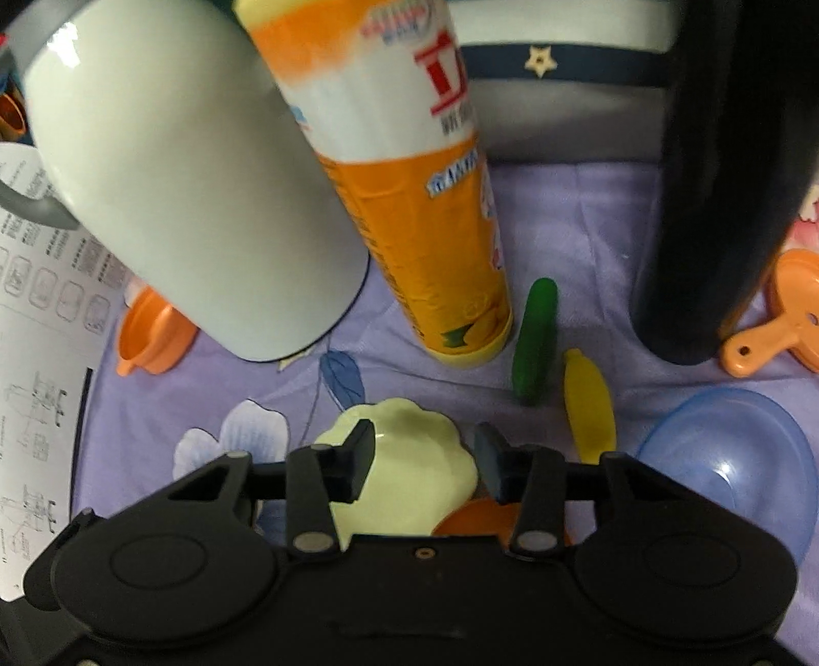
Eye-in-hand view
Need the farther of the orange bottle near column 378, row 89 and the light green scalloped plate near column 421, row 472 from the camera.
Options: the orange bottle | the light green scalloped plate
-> the light green scalloped plate
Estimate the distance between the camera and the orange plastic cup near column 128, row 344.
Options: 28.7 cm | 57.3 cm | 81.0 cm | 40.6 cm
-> 28.7 cm
